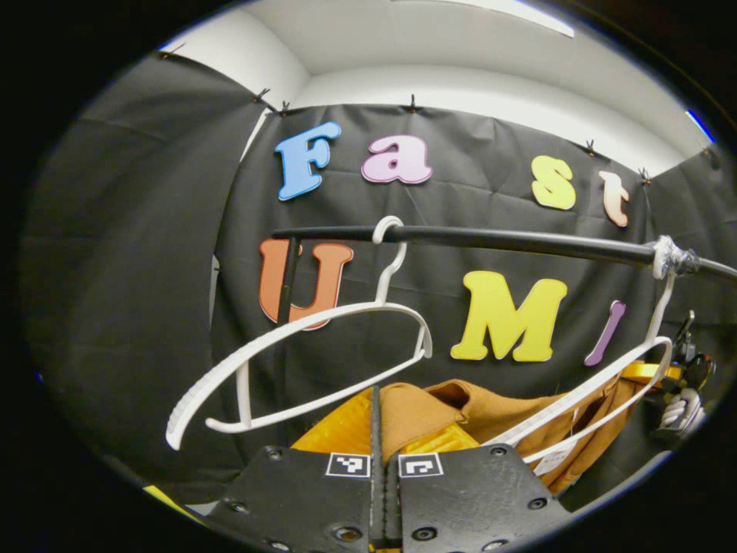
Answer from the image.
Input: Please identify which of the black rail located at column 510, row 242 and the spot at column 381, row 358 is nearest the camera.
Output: the black rail located at column 510, row 242
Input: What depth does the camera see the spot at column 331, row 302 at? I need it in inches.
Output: 25.6 in
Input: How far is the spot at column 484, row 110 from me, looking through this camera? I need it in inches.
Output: 26.4 in
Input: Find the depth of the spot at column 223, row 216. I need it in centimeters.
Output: 71.9 cm
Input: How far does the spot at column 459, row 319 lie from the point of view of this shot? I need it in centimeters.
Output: 59.5 cm
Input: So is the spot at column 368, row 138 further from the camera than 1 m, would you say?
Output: nope
